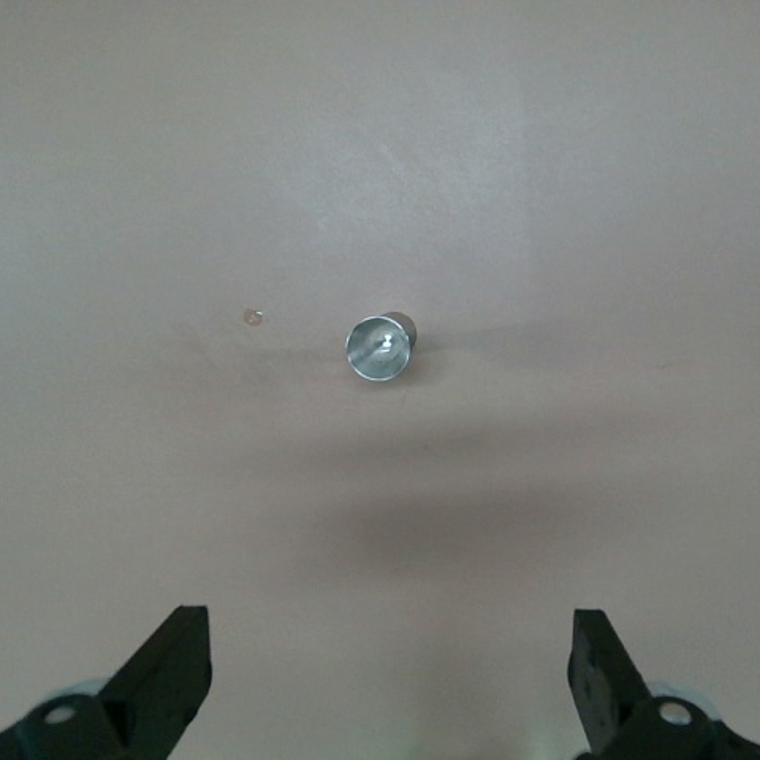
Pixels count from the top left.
the jigger axial distance ahead of gripper:
0.30m
gripper lateral delta to the jigger:
0.03m left
the jigger up/down offset (gripper frame):
0.07m up
